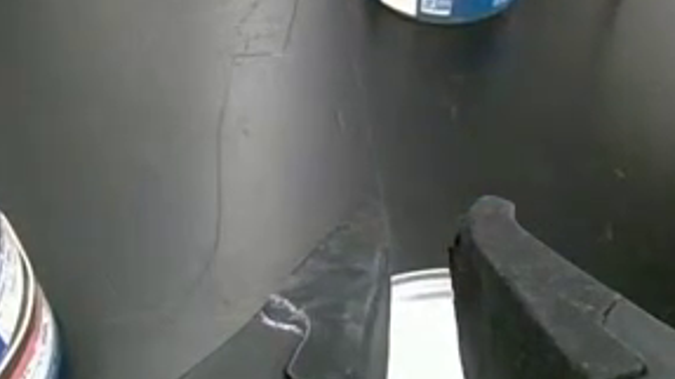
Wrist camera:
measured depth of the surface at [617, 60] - 33.6 cm
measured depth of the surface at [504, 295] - 8.1 cm
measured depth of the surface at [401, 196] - 29.5 cm
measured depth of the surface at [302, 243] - 28.5 cm
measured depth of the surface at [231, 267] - 27.9 cm
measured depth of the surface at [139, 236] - 28.7 cm
